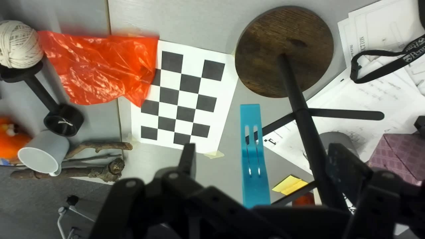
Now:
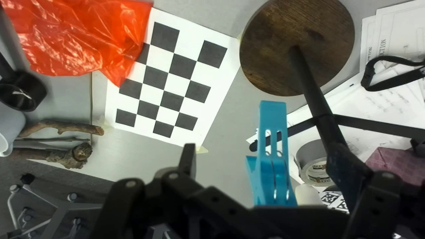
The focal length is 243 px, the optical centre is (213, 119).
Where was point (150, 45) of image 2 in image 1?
[161, 70]
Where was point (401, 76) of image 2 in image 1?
[386, 66]
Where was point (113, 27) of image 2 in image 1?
[130, 60]
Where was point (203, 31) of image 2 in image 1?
[202, 52]
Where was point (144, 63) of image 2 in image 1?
[158, 85]
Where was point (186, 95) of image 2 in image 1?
[196, 107]
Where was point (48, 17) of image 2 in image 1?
[80, 59]
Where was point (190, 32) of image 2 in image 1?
[192, 55]
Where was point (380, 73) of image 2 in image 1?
[366, 66]
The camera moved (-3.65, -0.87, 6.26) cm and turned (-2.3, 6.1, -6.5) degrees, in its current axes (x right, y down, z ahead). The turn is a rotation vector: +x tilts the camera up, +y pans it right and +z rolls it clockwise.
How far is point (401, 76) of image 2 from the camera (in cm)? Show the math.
In image 1: (386, 66)
Lens distortion: small
Corrected for the turn = (386, 66) rotated by (2.3, -6.1, 6.5) degrees = (356, 77)
Shift in x = 356 - 401 = -45 px
Pixels from centre = 356 - 213 = 143 px
Depth = (focal length · move right - pixels from centre · move ahead) / shift = (243 · (-3.65) - 143 · 6.26) / (-45) = (-886.95 - 895.18) / (-45) = -1782.13 / (-45) = 39.6 cm
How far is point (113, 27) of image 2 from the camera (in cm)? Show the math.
In image 1: (130, 60)
Lens distortion: small
Corrected for the turn = (130, 60) rotated by (2.3, -6.1, 6.5) degrees = (107, 36)
Shift in y = 36 - 27 = 9 px, too small to triangulate
Depth ≈ 36.9 cm
